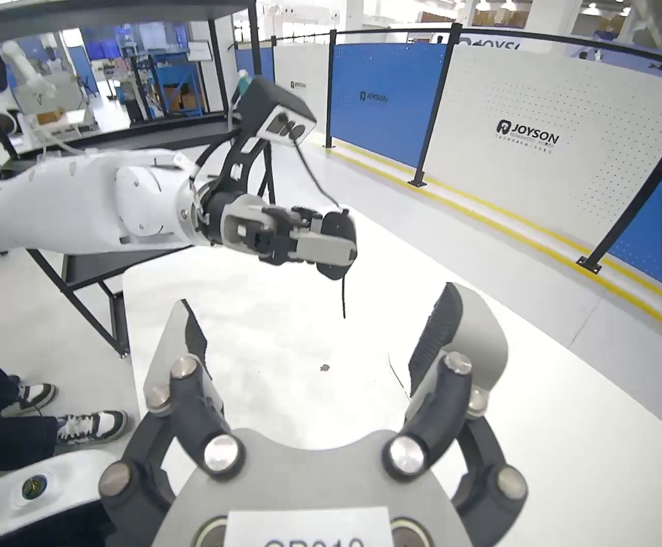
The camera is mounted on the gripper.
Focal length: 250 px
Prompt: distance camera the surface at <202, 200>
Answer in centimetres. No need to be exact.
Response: ~24 centimetres

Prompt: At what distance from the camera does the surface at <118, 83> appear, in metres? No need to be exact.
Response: ~2.44 metres

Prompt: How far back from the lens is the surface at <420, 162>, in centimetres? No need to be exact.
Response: ~205 centimetres

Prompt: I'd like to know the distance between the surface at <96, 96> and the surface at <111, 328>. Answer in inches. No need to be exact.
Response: ~125 inches

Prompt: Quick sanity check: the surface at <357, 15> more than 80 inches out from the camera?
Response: yes

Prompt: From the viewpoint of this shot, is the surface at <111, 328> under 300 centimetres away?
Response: yes

